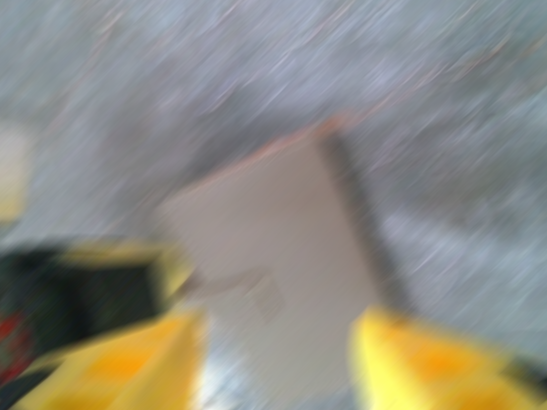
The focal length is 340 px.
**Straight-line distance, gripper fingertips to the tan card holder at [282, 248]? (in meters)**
0.042

